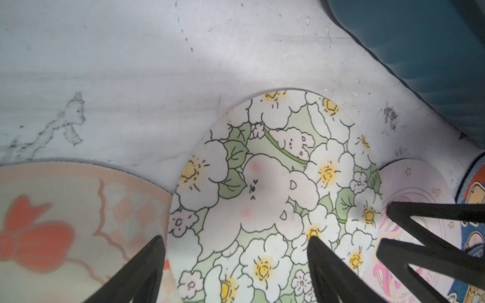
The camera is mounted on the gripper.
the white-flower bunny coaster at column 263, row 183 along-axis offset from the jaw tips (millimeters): 34
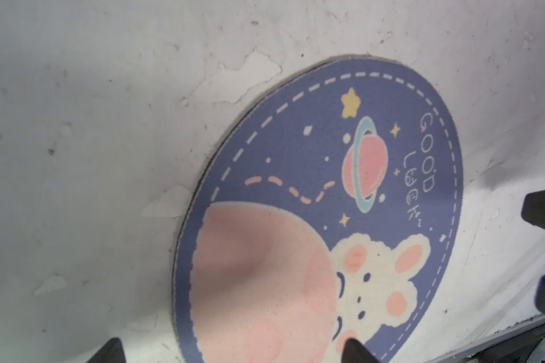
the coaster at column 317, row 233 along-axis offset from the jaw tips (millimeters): 50
